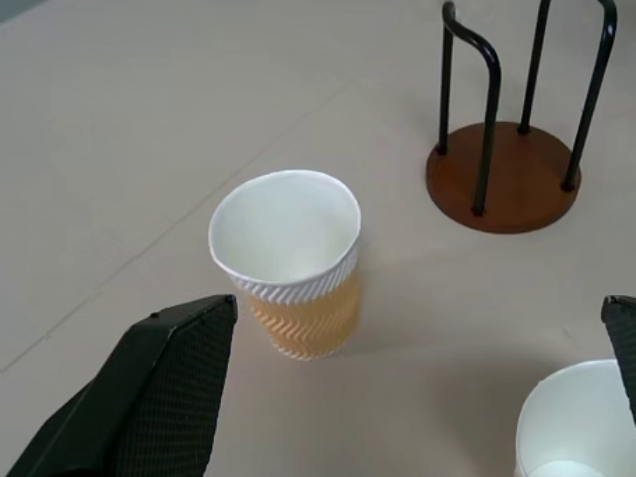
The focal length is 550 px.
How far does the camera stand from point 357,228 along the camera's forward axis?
25.2 centimetres

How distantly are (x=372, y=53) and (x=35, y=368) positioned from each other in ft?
1.191

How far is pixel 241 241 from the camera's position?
0.279m

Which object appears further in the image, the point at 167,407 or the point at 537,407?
the point at 537,407

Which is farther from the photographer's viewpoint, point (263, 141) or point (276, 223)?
point (263, 141)

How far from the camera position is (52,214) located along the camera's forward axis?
42.1 cm

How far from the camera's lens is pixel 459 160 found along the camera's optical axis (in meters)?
0.389

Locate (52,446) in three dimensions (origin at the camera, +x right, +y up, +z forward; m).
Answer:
(-0.029, -0.023, 0.061)

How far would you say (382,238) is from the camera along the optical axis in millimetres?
361

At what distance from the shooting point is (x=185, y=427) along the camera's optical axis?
0.078 meters

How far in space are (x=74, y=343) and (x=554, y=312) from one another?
0.285 m

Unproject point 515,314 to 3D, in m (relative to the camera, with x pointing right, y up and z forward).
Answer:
(0.114, -0.044, 0.311)

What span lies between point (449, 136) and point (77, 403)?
0.374m

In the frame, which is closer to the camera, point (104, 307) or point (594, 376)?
point (594, 376)

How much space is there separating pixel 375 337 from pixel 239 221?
104mm

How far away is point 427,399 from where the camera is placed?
0.945ft

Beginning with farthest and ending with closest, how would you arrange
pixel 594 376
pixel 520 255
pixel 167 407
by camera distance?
pixel 520 255
pixel 594 376
pixel 167 407

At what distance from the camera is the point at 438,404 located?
0.934ft

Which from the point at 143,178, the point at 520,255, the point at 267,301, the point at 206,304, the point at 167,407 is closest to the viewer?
the point at 167,407

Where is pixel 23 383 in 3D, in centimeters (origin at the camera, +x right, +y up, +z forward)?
(-17.1, -8.5, 32.6)

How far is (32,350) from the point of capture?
341mm

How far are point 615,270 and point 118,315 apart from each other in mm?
305

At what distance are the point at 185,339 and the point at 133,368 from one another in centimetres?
1.0
